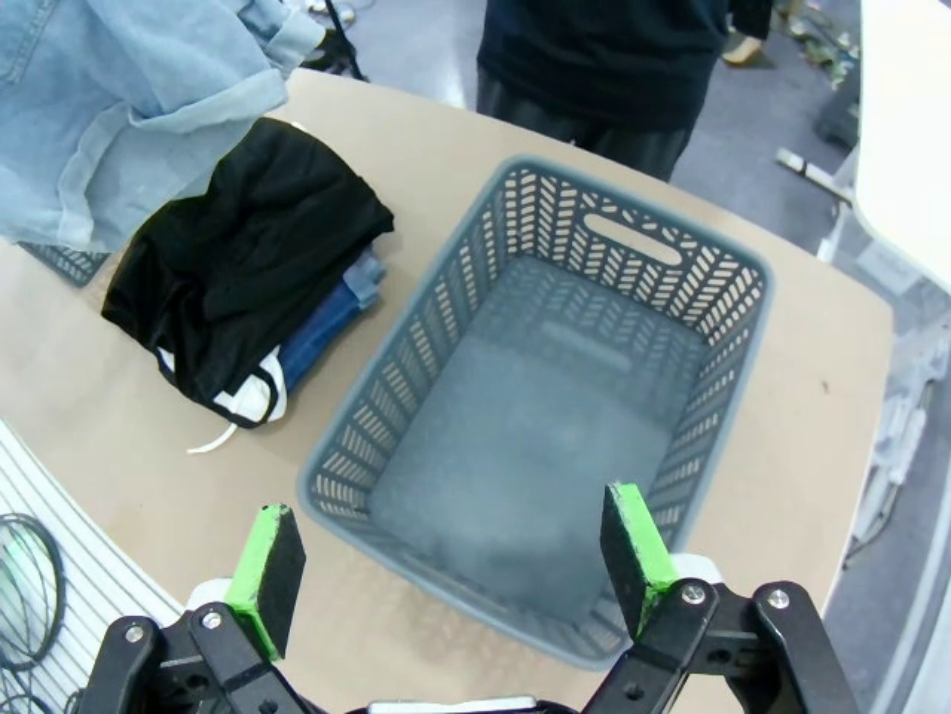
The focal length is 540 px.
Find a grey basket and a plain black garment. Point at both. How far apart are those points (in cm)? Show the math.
Grey basket: pixel (559, 360), depth ≈ 46.2 cm
Plain black garment: pixel (226, 271), depth ≈ 43.4 cm
Difference across the image ≈ 30.0 cm
Depth difference = 46.2 − 43.4 = 2.8 cm
Straight-line distance = √(difference across the image² + depth difference²) = √(30.0² + 2.8²) = 30.1 cm
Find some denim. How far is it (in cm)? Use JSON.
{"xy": [127, 95], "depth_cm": 24.3}
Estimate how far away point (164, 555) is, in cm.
41.7
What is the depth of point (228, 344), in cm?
41.9
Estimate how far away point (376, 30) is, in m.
1.997
